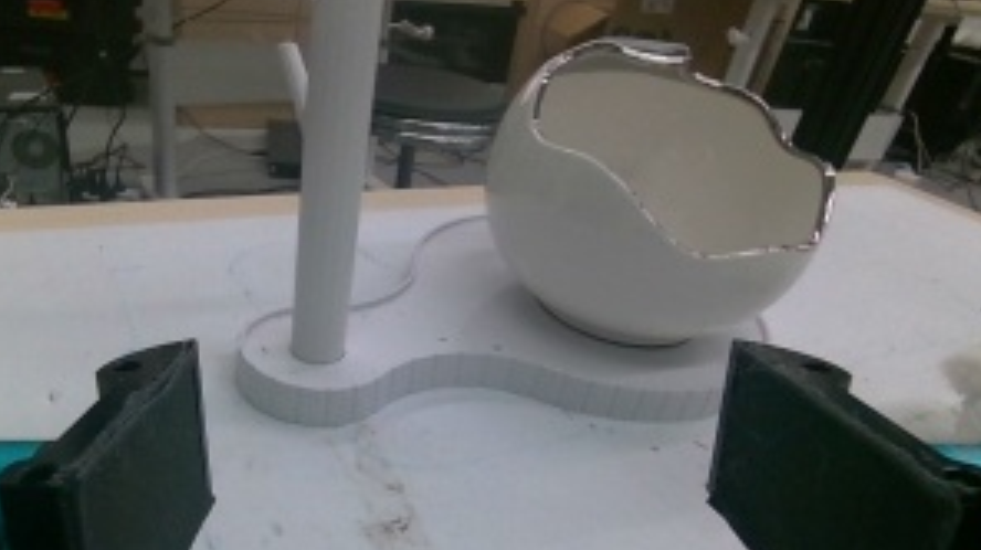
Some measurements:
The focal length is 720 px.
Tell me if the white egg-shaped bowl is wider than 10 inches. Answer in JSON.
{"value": false}
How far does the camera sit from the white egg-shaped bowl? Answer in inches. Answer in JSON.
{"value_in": 9.8}
